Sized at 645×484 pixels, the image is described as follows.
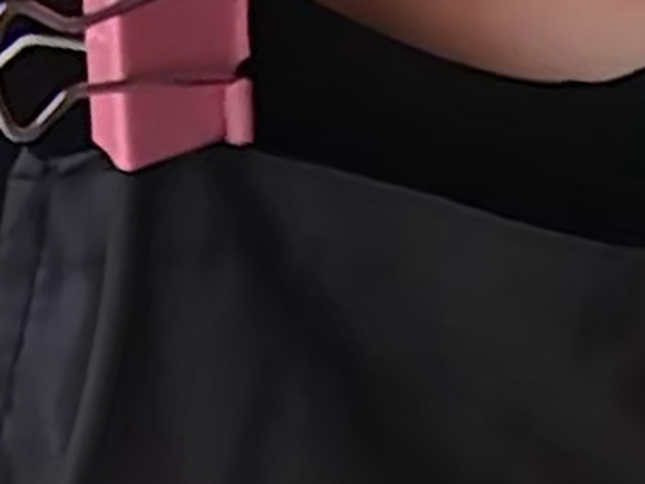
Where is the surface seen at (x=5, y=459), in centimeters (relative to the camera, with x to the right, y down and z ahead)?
(-4.8, 3.3, 18.6)

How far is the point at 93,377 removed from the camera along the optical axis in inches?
6.75

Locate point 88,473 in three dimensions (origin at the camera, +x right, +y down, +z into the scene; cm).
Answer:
(-3.4, 3.3, 17.8)

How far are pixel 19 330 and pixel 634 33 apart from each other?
92 millimetres

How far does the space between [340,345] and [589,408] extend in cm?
3.8

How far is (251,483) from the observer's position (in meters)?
0.193

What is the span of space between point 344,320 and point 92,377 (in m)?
0.037

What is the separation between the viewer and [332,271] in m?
0.177

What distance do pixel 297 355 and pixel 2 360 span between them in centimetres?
4.3

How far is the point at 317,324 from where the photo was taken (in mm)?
182

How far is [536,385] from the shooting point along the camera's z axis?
188 mm

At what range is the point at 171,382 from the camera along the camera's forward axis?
0.588 ft

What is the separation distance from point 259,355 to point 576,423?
0.048 metres

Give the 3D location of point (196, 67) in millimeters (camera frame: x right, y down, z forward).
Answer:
(-16, -22, 162)

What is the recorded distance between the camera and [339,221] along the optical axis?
0.172 metres

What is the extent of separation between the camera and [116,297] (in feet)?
0.547

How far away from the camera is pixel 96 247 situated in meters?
0.171
